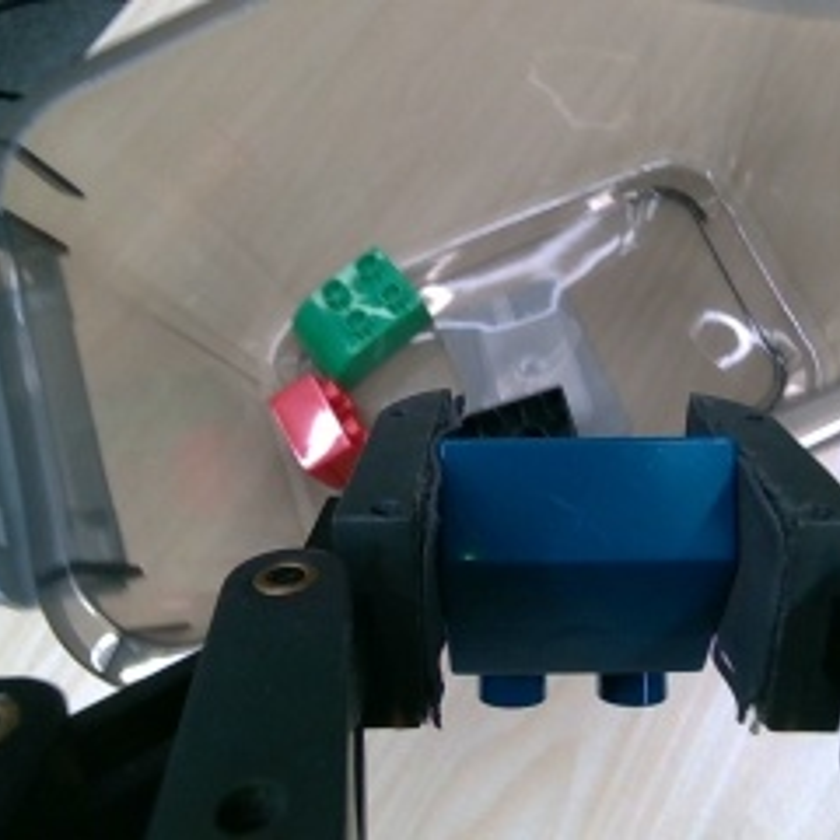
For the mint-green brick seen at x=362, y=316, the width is 4.5 centimeters.
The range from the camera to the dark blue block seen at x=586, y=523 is 8.8 centimeters.
